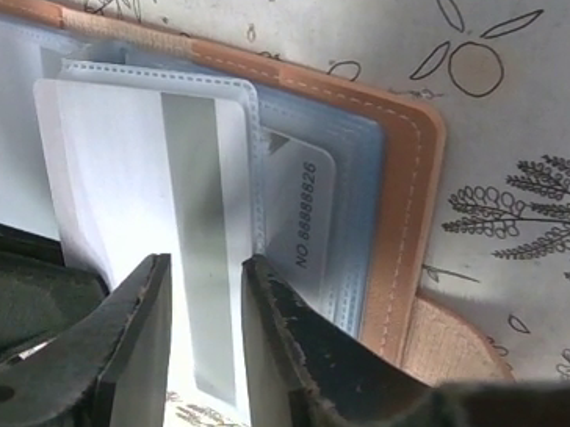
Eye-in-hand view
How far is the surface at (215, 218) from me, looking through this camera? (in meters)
Approximately 0.153 m.
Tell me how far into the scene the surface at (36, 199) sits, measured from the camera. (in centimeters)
20.0 cm.
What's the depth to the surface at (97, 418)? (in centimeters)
Depth: 6.6 cm.
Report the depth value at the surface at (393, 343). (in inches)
5.8 in.
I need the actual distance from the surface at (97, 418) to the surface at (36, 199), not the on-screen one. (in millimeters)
Roughly 148 mm.
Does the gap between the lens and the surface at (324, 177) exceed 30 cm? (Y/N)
N
